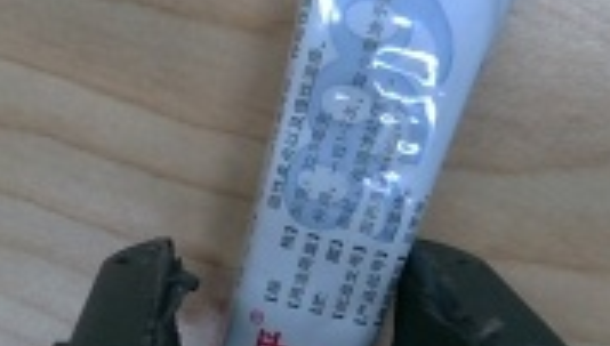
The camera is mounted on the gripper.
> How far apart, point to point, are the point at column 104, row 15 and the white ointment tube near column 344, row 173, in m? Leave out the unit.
0.042
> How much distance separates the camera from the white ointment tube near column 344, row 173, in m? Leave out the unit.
0.090
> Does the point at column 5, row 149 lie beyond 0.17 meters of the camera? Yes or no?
no
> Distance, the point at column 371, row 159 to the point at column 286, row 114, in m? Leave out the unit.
0.012
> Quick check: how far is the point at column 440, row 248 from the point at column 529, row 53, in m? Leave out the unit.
0.029
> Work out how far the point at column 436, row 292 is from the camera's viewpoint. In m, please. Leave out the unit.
0.082
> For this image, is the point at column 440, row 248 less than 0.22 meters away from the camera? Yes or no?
yes
